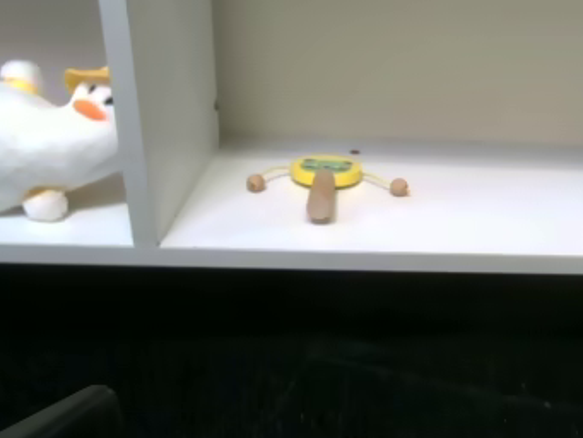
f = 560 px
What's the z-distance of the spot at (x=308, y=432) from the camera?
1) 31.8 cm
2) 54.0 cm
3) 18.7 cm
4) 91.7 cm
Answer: 1
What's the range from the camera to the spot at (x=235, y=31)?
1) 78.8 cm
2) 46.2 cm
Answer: 2
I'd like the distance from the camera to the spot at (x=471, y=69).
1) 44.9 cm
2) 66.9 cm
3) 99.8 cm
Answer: 1
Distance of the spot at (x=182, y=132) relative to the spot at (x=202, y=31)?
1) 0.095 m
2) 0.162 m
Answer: 1
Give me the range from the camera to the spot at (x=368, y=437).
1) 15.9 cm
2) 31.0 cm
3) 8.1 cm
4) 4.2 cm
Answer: 2
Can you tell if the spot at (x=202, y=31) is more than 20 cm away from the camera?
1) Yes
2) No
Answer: 1
